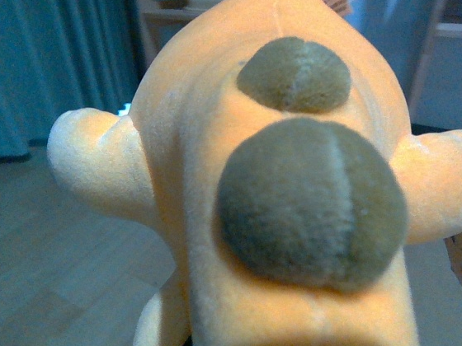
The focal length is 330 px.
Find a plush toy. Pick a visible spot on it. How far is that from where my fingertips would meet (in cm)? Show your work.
Where the fingertips would meet: pixel (264, 242), depth ≈ 10.0 cm
Plush toy: pixel (289, 182), depth ≈ 4.8 cm
Forward = object depth - fingertip depth = 4.8 - 10.0 = -5.2 cm
Right of the fingertips ≈ 0.0 cm
Down from the fingertips ≈ -2.1 cm
Distance = √(forward² + right² + down²) = √((-5.2)² + 0.0² + (-2.1)²) = 5.6 cm
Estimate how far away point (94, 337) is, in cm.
64.4
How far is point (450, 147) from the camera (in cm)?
11.3
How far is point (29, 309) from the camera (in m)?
0.69
